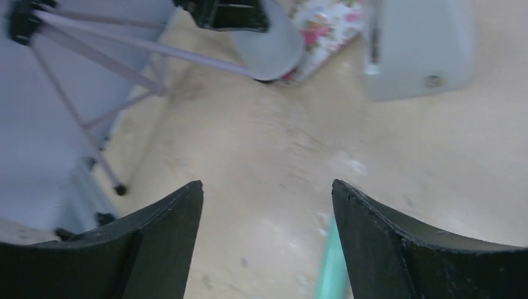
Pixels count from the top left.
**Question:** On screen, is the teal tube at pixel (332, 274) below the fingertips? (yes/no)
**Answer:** yes

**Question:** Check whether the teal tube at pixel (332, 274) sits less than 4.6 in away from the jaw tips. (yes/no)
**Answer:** no

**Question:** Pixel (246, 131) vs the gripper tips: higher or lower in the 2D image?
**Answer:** higher

